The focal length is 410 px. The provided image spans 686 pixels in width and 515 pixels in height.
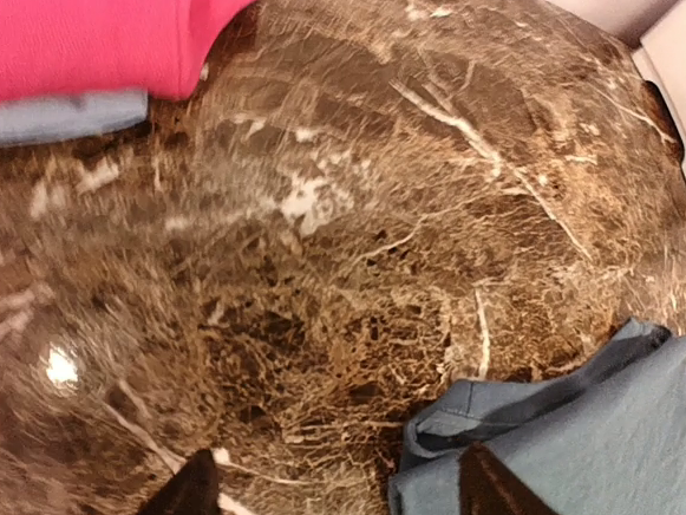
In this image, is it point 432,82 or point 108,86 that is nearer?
point 108,86

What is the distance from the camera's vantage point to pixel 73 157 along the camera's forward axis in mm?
146

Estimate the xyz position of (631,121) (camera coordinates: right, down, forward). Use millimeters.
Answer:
(292, -136, 322)

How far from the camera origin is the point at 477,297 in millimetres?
195

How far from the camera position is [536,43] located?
291 mm

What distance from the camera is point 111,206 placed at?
147mm

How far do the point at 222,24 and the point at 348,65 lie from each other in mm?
74

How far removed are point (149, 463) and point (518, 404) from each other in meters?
0.163

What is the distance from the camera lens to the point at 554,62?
11.53 inches

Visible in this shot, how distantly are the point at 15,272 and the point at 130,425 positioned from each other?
3.05 inches

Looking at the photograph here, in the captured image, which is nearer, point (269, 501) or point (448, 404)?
point (269, 501)

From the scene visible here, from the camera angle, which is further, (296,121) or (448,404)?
(296,121)

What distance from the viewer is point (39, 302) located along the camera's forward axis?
0.127 meters

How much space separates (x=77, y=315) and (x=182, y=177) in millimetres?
72

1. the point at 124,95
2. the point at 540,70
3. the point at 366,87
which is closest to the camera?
the point at 124,95

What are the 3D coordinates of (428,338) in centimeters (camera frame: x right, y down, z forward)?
(3.9, 3.7, 17.9)

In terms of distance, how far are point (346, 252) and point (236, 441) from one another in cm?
9.1

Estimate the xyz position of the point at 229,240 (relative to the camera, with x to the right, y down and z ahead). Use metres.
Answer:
(-0.046, -0.007, 0.161)

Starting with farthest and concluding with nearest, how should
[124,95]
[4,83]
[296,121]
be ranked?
[296,121] > [124,95] > [4,83]

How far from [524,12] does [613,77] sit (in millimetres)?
128

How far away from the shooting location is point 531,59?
0.279 m

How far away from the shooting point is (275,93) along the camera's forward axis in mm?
187

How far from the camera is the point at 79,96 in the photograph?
11.8 cm
